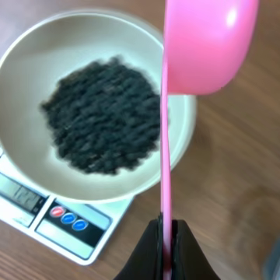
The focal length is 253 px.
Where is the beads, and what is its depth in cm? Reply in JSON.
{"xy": [105, 113], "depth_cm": 25.6}
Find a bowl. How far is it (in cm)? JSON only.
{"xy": [8, 78], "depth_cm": 21.3}
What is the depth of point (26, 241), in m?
0.286
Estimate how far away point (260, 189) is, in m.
0.338
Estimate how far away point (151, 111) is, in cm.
26.6
